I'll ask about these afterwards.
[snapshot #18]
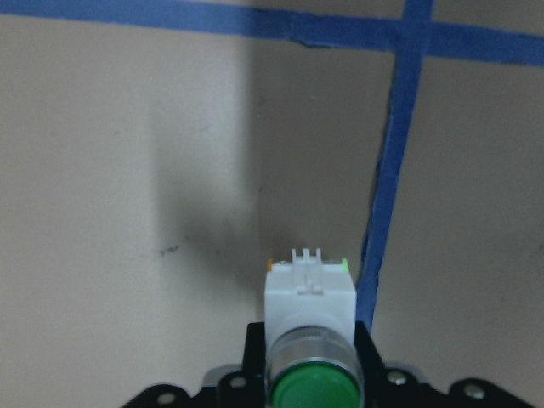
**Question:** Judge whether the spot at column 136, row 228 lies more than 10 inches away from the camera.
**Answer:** no

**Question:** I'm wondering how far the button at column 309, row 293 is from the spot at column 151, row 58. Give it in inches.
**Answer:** 3.9 inches

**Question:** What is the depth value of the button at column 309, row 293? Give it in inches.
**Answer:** 5.1 inches

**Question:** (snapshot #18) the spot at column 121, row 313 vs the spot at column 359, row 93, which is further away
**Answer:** the spot at column 121, row 313

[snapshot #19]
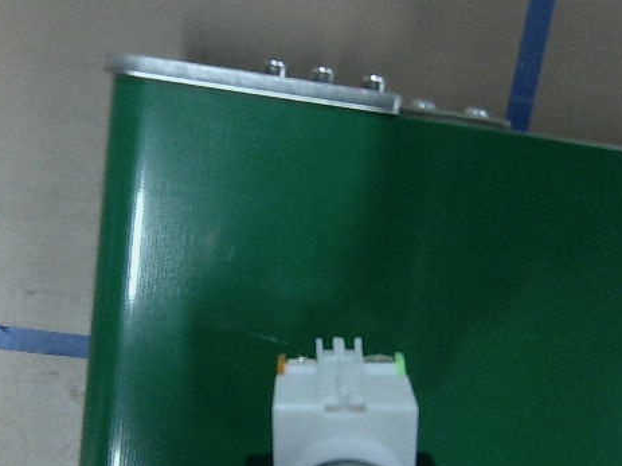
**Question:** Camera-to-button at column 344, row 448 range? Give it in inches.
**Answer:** 4.9 inches

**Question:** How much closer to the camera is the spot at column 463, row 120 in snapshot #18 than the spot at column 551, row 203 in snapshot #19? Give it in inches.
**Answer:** 1.7 inches

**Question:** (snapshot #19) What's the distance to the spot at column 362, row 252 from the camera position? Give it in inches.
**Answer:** 7.3 inches

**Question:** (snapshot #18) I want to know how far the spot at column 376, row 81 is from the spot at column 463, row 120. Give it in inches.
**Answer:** 1.4 inches

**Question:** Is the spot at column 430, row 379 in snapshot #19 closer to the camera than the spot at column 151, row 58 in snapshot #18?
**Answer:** no

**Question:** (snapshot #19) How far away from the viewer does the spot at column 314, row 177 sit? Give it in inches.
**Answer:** 7.1 inches

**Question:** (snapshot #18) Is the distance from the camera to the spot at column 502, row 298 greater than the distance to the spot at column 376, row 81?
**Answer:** yes

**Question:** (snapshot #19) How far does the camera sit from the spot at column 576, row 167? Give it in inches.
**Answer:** 7.3 inches

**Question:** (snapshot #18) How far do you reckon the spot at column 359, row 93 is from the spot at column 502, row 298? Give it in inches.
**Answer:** 4.2 inches

